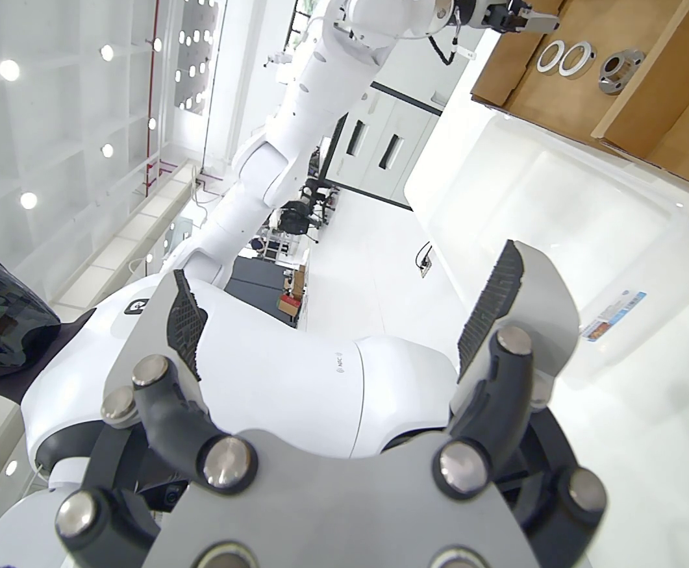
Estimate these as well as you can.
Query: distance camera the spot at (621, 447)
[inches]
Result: 11.0 inches.
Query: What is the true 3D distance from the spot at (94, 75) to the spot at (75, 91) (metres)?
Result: 0.462 metres.
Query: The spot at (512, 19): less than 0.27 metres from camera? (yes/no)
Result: No.
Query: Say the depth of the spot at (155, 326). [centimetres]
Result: 9.2 centimetres.
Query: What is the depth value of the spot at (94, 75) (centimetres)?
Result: 451.1 centimetres.
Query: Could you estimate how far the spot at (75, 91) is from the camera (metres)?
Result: 4.301 metres.
